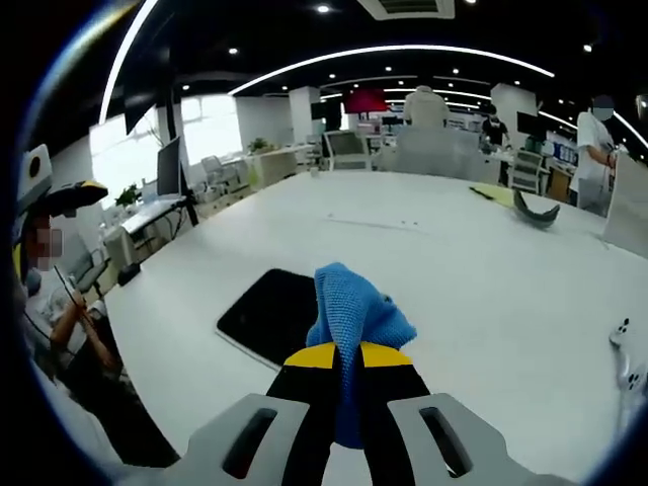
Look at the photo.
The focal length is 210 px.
**Question:** Looking at this photo, is point x=222, y=92 or point x=334, y=347 farther from where the picture was taken? Use a full sentence.
**Answer:** Of the two, point x=222, y=92 and point x=334, y=347, the farther is point x=222, y=92.

**Question:** I'd like to know which is nearer the camera: point x=266, y=276 or point x=177, y=130. Use a full sentence.
**Answer:** Between point x=266, y=276 and point x=177, y=130, the one that comes first in depth is point x=266, y=276.

**Question:** From point x=266, y=276, how far is point x=334, y=347 (centimeters)? Use a full sentence.
**Answer:** Between point x=266, y=276 and point x=334, y=347, the distance is 30 cm.

**Question:** What distance separates point x=421, y=339 from point x=438, y=210 (centimeters)? Use a full sentence.
**Answer:** A string stretched from point x=421, y=339 to point x=438, y=210 would measure 45 cm.

**Question:** Which of point x=237, y=377 and point x=438, y=210 is at the front, depth-wise? Use a full sentence.
**Answer:** Checking point x=237, y=377 against point x=438, y=210, the one with less depth is point x=237, y=377.

**Question:** How distant is point x=177, y=130 from point x=222, y=92 (centimeters)? Use a full sentence.
**Answer:** Point x=177, y=130 lies at a distance from point x=222, y=92 of about 164 cm.

